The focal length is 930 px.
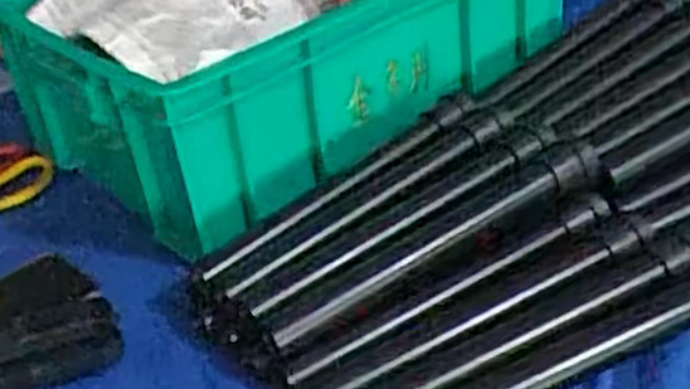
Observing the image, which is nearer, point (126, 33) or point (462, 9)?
point (126, 33)

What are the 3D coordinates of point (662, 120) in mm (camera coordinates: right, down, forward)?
(226, -53, 676)

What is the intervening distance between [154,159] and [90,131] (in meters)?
0.111

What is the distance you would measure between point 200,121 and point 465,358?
222 mm

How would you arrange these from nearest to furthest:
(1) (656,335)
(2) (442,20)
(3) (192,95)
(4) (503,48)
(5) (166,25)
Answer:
(1) (656,335), (3) (192,95), (5) (166,25), (2) (442,20), (4) (503,48)

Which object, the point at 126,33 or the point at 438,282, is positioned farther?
the point at 126,33

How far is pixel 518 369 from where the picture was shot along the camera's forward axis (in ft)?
1.693

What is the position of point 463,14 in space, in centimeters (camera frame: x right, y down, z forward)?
(9.4, -14.3, 74.4)

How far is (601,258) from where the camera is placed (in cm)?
58.3

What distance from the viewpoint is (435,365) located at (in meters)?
0.524

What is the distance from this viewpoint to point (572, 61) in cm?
75.0

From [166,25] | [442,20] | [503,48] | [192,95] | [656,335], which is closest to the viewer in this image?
[656,335]

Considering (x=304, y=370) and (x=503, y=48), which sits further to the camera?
(x=503, y=48)

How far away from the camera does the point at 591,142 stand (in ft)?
2.131

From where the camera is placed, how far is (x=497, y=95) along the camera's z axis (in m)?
0.716

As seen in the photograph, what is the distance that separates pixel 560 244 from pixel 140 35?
313 millimetres

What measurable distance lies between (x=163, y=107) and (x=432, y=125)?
0.673ft

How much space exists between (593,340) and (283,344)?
173 mm

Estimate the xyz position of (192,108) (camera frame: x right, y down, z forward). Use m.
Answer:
(-0.097, -0.054, 0.582)

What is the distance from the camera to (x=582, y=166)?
2.053 ft

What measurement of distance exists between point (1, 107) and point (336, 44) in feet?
1.317

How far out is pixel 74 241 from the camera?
685mm

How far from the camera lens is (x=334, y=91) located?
0.672 m
